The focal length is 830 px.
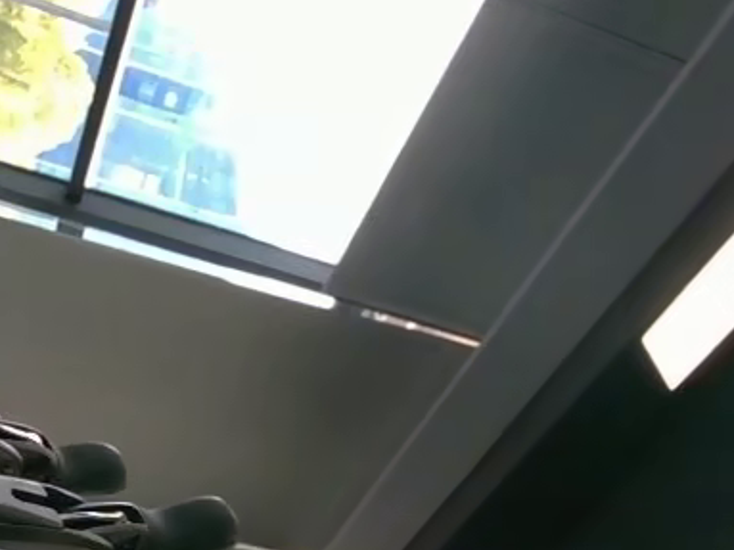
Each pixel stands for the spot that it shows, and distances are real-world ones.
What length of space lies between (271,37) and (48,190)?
0.965 meters

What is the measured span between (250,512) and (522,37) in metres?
2.494

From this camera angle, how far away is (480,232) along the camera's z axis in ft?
10.140

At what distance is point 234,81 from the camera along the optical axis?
109.75 inches

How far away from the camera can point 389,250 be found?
121.59 inches

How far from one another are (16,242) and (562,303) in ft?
6.636

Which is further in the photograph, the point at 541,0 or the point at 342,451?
the point at 342,451

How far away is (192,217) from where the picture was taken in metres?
3.102

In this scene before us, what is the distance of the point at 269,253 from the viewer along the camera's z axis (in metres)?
3.192

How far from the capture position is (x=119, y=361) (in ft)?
10.567

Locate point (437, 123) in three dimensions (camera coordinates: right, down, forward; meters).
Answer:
(0.214, -0.485, 2.796)

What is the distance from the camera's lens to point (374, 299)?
3228mm

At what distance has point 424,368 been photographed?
3517mm

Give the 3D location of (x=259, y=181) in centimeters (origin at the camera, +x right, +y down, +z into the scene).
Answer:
(-40.0, -34.5, 305.1)

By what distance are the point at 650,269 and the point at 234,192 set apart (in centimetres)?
152.0

